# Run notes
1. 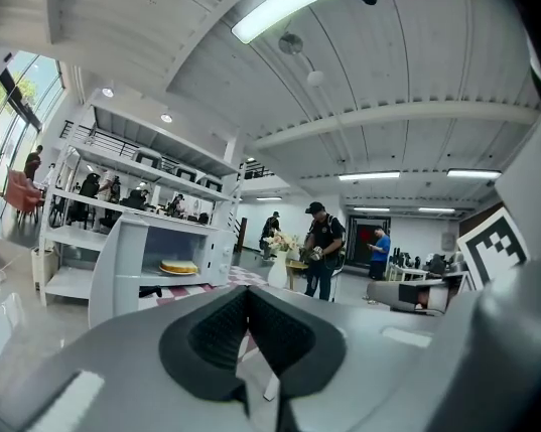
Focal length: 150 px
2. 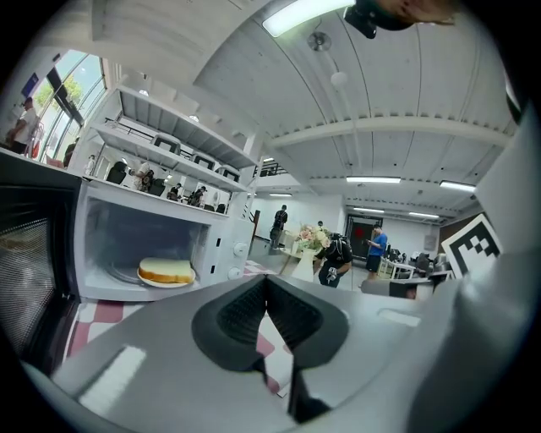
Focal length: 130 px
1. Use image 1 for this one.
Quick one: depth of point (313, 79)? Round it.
4 ft
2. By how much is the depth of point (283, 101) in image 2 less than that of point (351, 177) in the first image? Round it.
4 ft
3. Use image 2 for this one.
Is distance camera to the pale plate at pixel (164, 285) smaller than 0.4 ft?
no
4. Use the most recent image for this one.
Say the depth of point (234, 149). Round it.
5 ft
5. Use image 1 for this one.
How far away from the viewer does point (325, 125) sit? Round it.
7 ft
